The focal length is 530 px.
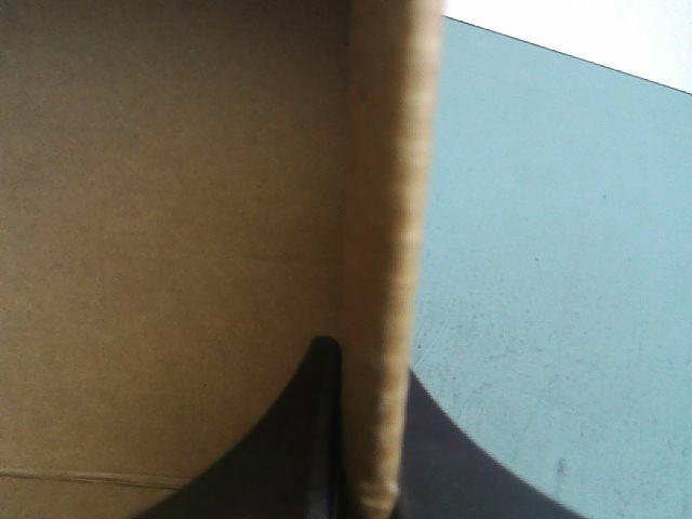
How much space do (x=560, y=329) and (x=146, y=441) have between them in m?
0.310

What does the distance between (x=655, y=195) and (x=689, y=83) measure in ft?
0.461

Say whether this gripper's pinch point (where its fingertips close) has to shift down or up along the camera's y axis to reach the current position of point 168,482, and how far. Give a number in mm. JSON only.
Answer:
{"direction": "down", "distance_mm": 52}

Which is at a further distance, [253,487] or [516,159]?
[516,159]

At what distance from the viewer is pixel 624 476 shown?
1.177 ft

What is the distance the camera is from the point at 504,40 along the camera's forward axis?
1.646 ft

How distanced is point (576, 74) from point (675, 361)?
262mm

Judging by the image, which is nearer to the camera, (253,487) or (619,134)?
(253,487)

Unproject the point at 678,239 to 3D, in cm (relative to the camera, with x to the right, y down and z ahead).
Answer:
(26.9, 0.4, 43.6)

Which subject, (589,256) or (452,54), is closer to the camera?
(589,256)

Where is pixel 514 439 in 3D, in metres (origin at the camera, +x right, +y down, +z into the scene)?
(0.113, 0.137, 0.360)

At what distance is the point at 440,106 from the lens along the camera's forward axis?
46.5 centimetres

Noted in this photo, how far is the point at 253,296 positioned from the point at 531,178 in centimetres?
33.8

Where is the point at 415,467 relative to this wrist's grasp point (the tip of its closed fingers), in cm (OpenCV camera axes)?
(0.8, -0.1, -5.2)

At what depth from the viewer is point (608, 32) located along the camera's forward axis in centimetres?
52.3

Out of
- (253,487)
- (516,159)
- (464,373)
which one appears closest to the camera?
(253,487)

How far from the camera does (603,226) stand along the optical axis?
0.434m

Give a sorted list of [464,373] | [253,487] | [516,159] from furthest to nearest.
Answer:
[516,159] → [464,373] → [253,487]

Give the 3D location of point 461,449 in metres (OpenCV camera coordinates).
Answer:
(0.016, 0.030, 0.076)

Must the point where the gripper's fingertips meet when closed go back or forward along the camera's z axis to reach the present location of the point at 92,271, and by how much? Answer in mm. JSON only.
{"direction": "forward", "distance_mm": 50}

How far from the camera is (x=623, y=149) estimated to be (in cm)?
46.7

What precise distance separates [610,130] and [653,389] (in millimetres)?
222

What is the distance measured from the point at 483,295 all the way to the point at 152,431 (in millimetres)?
276

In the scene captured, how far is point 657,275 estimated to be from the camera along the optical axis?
1.380 ft

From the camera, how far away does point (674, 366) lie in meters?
0.393

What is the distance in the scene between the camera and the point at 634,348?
395 mm

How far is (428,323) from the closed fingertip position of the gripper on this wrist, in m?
0.271
